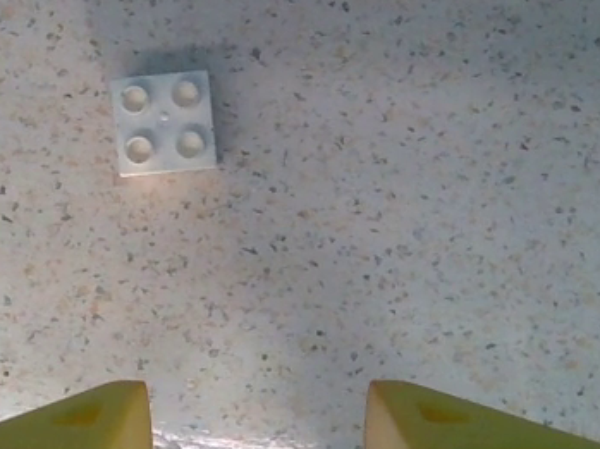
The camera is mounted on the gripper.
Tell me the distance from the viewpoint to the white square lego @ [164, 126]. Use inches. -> Around 8.5 in.
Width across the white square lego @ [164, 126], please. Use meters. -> Somewhere near 0.031 m.
